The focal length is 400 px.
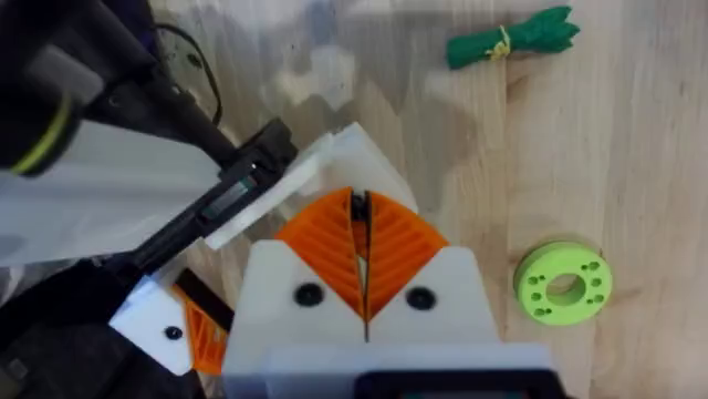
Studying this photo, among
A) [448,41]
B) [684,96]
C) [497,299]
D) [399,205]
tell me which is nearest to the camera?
[399,205]

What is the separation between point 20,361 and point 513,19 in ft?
7.548

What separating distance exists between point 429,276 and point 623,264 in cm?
35.3

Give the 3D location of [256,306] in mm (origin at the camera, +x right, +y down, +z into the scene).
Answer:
(-33, 37, 131)

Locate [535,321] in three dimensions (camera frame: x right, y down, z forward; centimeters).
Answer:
(18.9, 13.8, 43.3)

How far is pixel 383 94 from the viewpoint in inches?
13.94

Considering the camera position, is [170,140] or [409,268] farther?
[170,140]

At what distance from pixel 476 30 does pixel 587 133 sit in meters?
0.137

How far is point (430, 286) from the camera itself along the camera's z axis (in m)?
0.143

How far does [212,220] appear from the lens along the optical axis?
187 millimetres

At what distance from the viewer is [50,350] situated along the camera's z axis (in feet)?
5.624

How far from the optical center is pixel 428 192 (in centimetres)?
38.5

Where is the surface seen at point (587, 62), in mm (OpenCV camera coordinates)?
(192, -110, 339)

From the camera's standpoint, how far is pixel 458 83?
349mm

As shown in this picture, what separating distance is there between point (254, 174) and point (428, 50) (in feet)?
0.725

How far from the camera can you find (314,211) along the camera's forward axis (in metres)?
0.175

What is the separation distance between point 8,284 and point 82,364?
31.80 inches

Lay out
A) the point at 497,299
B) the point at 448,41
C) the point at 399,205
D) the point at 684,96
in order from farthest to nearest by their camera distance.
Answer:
the point at 497,299
the point at 684,96
the point at 448,41
the point at 399,205

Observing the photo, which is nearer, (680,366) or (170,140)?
(170,140)

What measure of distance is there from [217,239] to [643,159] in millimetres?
373

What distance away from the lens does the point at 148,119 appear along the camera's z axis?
7.29 inches

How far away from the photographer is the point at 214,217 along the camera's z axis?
186mm

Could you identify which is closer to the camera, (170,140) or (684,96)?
(170,140)
